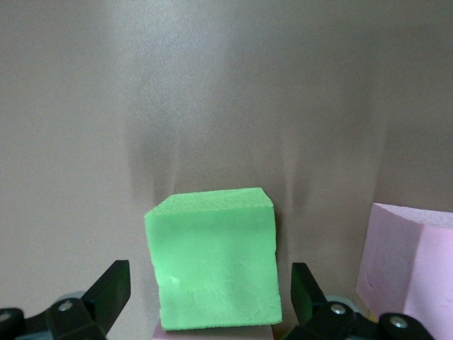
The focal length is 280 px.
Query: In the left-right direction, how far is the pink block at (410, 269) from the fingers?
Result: 3.9 inches right to line up with the pink block at (410, 269).
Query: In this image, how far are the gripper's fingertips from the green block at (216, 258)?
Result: Roughly 1.8 inches.
